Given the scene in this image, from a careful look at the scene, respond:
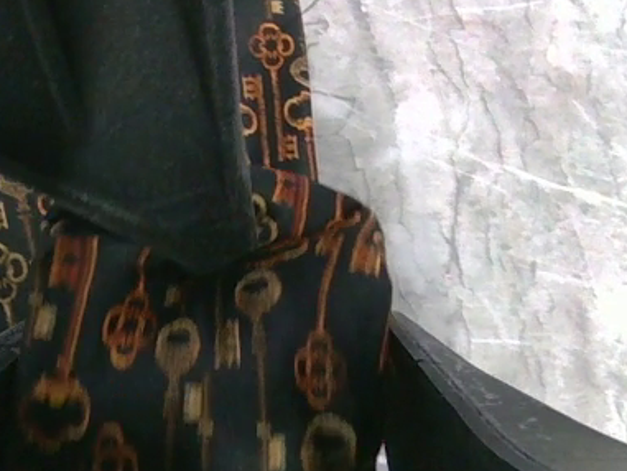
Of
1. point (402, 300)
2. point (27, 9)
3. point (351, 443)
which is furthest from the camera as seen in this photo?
point (402, 300)

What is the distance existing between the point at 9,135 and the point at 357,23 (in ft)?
0.386

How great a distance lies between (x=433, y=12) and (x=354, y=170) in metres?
0.048

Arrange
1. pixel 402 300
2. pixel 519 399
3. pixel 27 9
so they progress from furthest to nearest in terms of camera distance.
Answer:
pixel 402 300 → pixel 519 399 → pixel 27 9

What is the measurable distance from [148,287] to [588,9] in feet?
0.474

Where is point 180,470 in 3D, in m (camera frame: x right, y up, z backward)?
(-0.021, -0.037, -0.110)

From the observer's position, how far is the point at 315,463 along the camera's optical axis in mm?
116

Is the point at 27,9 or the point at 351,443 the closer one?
the point at 27,9

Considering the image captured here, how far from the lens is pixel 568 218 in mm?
180

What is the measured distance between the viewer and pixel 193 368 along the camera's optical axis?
0.113 meters

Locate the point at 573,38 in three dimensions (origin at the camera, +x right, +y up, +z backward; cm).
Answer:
(6.7, 5.1, -19.2)

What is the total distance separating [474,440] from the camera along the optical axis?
0.278 feet

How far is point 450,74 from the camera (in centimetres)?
18.2

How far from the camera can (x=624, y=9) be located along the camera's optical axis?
197 millimetres

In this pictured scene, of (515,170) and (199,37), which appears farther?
(515,170)

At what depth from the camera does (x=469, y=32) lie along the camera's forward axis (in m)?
0.186

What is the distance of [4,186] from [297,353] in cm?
7.8

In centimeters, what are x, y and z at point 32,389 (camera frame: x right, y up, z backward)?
(-4.4, -2.4, -10.7)

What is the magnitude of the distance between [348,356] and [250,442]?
21 millimetres

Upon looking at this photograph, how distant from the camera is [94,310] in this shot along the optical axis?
11.3 cm

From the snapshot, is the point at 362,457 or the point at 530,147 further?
the point at 530,147

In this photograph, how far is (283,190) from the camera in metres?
0.126
